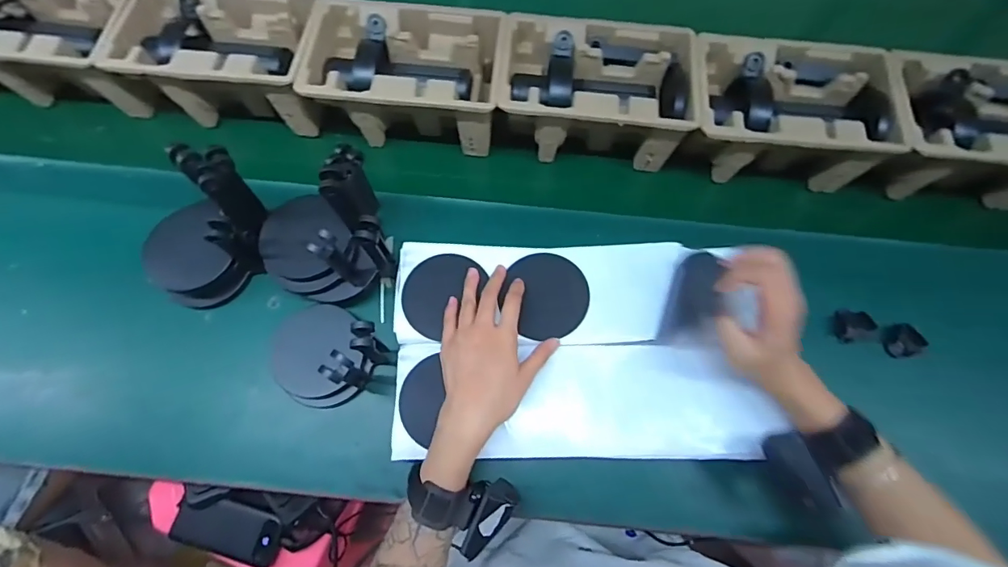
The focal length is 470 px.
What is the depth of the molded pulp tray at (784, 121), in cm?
57.0
